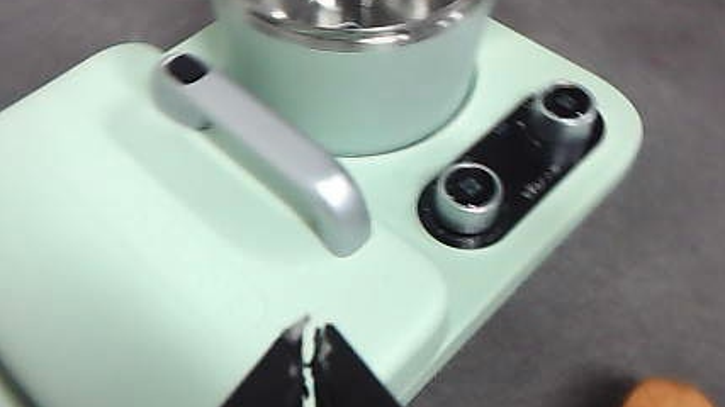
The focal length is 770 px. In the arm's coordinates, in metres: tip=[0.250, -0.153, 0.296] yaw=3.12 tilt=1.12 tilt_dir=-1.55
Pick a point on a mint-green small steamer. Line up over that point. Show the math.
Mint-green small steamer: pixel (348, 72)
Where the gripper would land: below the image
Gap right in the image: about 0.006 m
Gap up in the image: about 0.224 m
Image right, in the arm's axes = (cos(yaw), sin(yaw)) = (cos(3.12), sin(3.12)) = (-1.000, 0.022)
Image up, in the arm's axes = (-sin(yaw), cos(yaw)) = (-0.022, -1.000)
Move = gap right * image right + gap up * image up = 0.006 * (-1.000, 0.022) + 0.224 * (-0.022, -1.000) = (-0.011, -0.224) m
Goal = tip + move = (0.250, -0.153) + (-0.011, -0.224) = (0.239, -0.377) m
Length of the move = sqrt((-0.011)^2 + (-0.224)^2) = 0.224 m
Lined up to begin with (within 0.02 m)? 0.224 >= 0.02, so no
